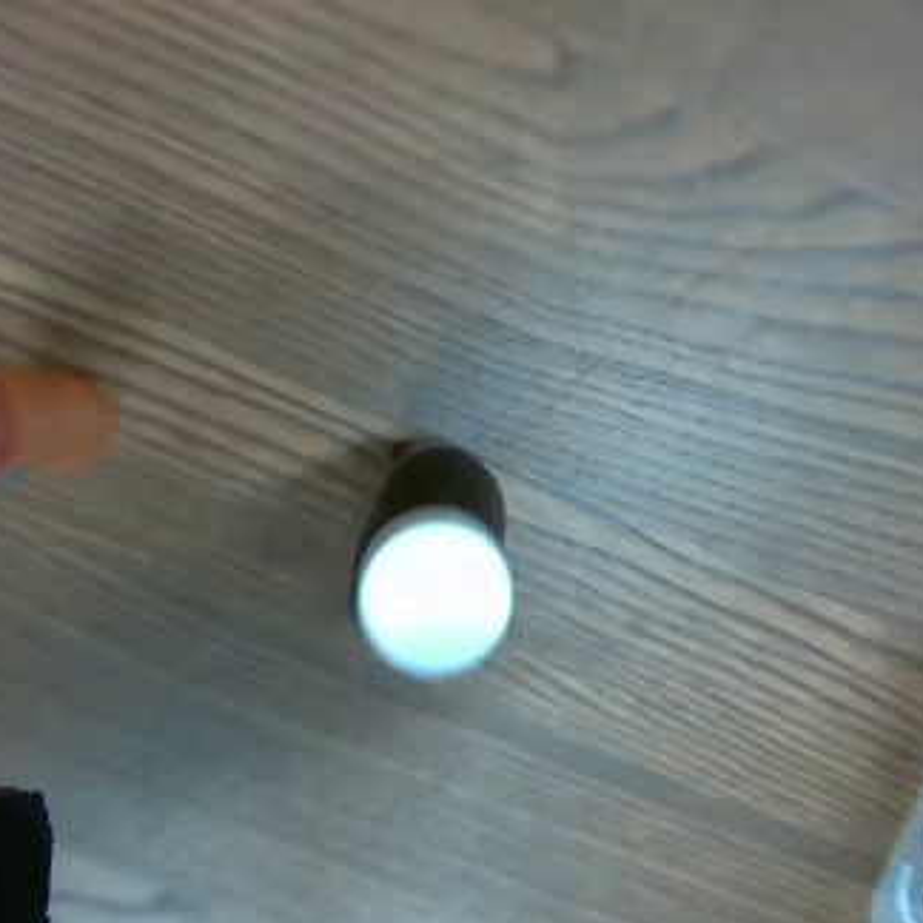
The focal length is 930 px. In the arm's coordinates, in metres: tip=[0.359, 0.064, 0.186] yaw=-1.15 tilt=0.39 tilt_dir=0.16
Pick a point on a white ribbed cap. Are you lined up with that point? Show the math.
White ribbed cap: at (437, 588)
Spot straight below the gripper: (439, 656)
Gap right in the image ≈ -0.001 m
Gap up in the image ≈ 0.013 m
Image right, in the arm's axes = (cos(yaw), sin(yaw)) = (cos(-1.15), sin(-1.15)) = (0.408, -0.913)
Image up, in the arm's axes = (-sin(yaw), cos(yaw)) = (0.913, 0.408)
Move = gap right × image right + gap up × image up = -0.001 × (0.408, -0.913) + 0.013 × (0.913, 0.408) = (0.011, 0.006) m
Goal = tip + move = (0.359, 0.064) + (0.011, 0.006) = (0.370, 0.070) m
Distance to move = √(0.011² + 0.006²) = 0.013 m
Lined up (within 0.02 m)? 0.013 < 0.02, so yes
